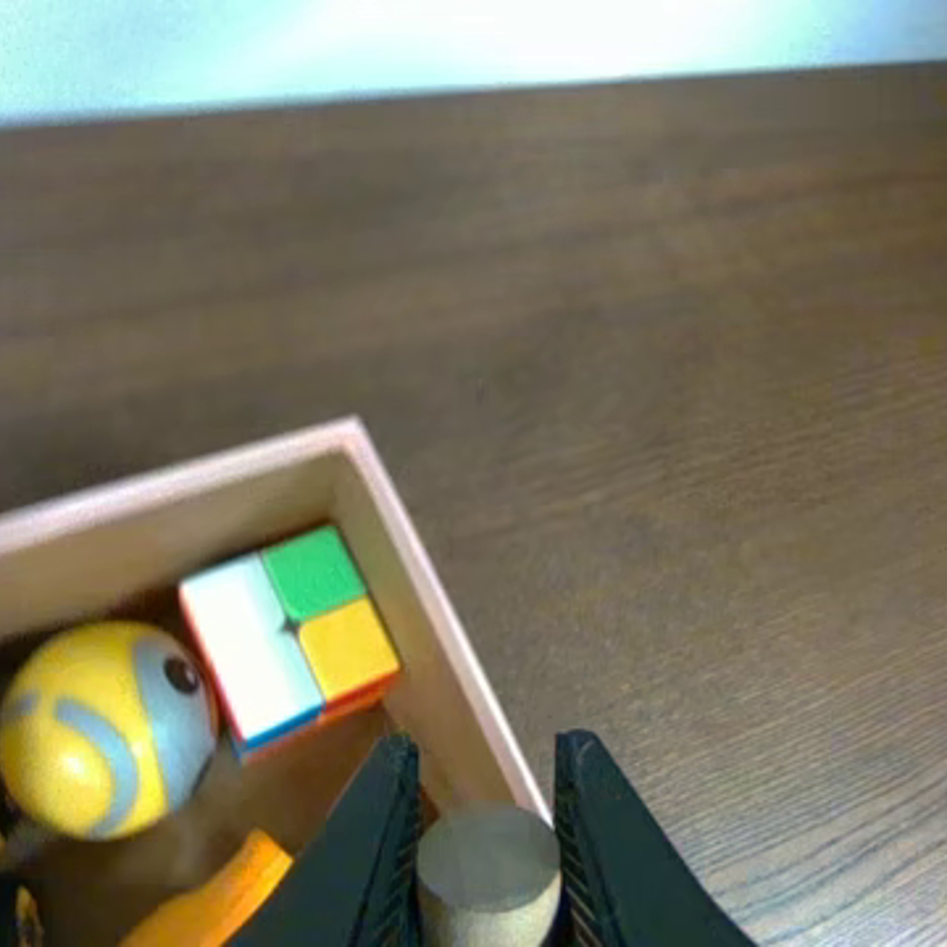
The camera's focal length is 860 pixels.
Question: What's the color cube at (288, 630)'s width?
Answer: 4.9 centimetres

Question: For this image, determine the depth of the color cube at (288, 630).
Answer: 25.2 centimetres

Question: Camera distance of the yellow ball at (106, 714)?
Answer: 22.2 centimetres

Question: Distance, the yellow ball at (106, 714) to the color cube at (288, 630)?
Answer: 5.3 centimetres

